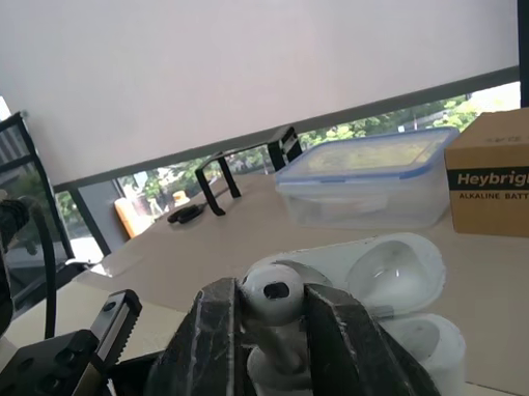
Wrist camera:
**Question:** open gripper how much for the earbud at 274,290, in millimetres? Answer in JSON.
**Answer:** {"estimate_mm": 14}

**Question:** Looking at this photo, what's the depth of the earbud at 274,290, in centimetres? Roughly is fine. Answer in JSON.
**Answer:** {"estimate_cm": 10}

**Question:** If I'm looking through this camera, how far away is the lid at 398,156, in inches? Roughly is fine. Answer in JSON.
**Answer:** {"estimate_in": 17}

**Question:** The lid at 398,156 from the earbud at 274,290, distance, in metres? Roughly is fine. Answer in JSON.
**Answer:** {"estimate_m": 0.39}

